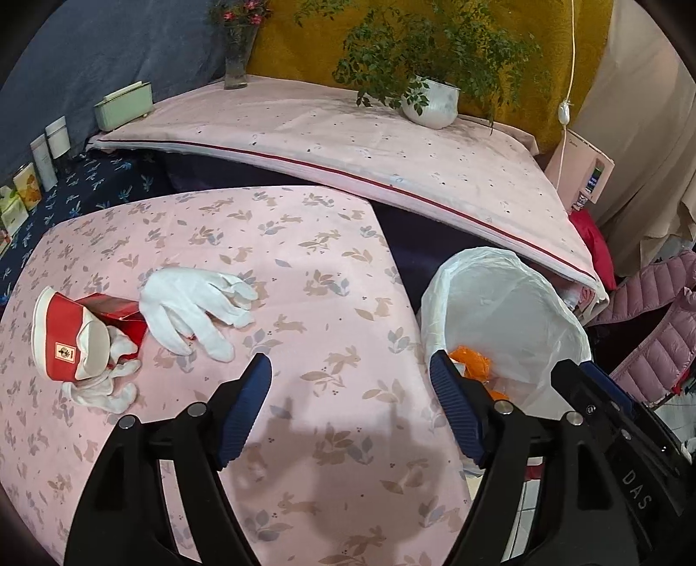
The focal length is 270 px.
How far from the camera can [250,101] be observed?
0.61 m

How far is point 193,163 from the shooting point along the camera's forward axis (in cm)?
57.9

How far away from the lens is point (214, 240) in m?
0.29

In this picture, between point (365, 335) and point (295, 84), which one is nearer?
point (365, 335)

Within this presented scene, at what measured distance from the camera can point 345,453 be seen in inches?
6.70

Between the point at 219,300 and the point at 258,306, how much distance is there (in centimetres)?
4.2

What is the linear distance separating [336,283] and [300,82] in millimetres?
1015

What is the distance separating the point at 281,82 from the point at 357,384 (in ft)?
3.65

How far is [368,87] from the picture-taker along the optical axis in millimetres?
521

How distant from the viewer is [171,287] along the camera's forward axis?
0.19 m

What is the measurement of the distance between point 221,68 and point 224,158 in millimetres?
910

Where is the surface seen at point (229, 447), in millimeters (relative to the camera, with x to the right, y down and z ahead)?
(-36, 50, 65)

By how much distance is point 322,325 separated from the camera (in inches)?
9.44

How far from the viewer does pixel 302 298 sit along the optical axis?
256 millimetres

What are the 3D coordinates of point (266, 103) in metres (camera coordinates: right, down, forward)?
(-0.225, -0.489, 0.589)

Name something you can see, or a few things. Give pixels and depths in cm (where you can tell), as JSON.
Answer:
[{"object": "potted plant", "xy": [431, 100], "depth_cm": 54.2}, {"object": "flower vase", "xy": [237, 56]}, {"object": "white-lined trash bin", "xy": [500, 301], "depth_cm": 35.3}, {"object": "pink floral table", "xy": [304, 269], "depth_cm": 27.9}, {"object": "green box", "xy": [124, 106]}, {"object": "white glove", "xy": [195, 304], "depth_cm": 20.4}]

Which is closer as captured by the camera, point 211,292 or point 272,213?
point 211,292

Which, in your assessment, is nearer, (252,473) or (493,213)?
(252,473)
